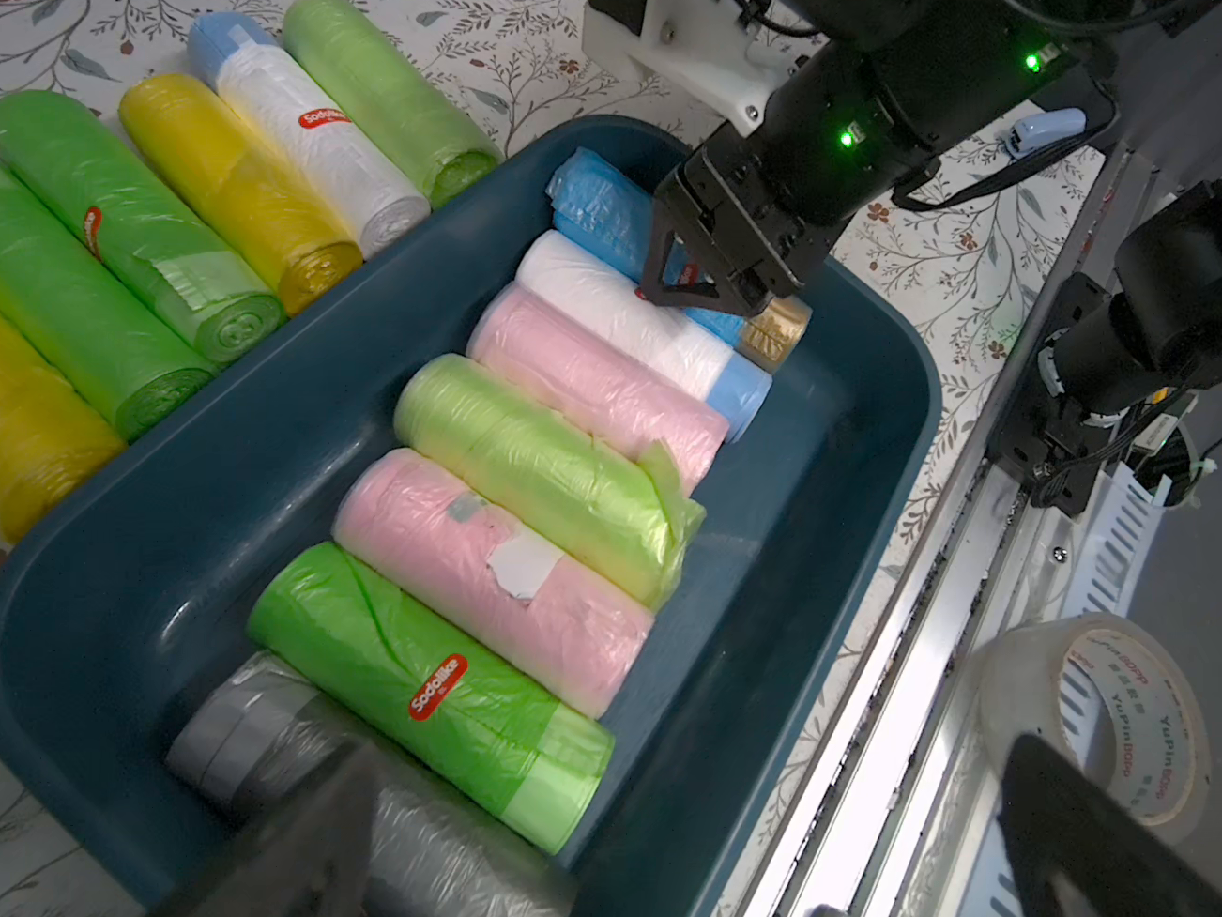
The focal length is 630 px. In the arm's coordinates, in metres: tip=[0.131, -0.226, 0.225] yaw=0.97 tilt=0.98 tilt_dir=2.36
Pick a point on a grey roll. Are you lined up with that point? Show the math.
Grey roll: at (252, 729)
Going straight down, the gripper lands at: (573, 771)
Gap right in the picture ≈ -0.111 m
Gap up in the picture ≈ 0.012 m
Picture right, in the arm's axes = (cos(yaw), sin(yaw)) = (cos(0.97), sin(0.97)) = (0.565, 0.825)
Picture up, in the arm's axes = (-sin(yaw), cos(yaw)) = (-0.825, 0.565)
Move = gap right × picture right + gap up × picture up = -0.111 × (0.565, 0.825) + 0.012 × (-0.825, 0.565) = (-0.073, -0.085) m
New position = tip + move = (0.131, -0.226) + (-0.073, -0.085) = (0.058, -0.311) m
Length of the move = √((-0.073)² + (-0.085)²) = 0.112 m
Lined up (within 0.02 m)? 0.112 ≥ 0.02, so no
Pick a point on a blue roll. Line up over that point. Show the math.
Blue roll: at (600, 201)
Going straight down, the gripper lands at: (573, 771)
Gap right in the picture ≈ -0.007 m, ignoring height (the point only appears right of the landing spot because of the viewpoint)
Gap up in the picture ≈ 0.254 m
Picture right, in the arm's axes = (cos(yaw), sin(yaw)) = (cos(0.97), sin(0.97)) = (0.565, 0.825)
Picture up, in the arm's axes = (-sin(yaw), cos(yaw)) = (-0.825, 0.565)
Move = gap right × picture right + gap up × picture up = -0.007 × (0.565, 0.825) + 0.254 × (-0.825, 0.565) = (-0.214, 0.138) m
New position = tip + move = (0.131, -0.226) + (-0.214, 0.138) = (-0.083, -0.088) m
Length of the move = √((-0.214)² + 0.138²) = 0.255 m
Lined up to begin with (within 0.02 m)? 0.255 ≥ 0.02, so no
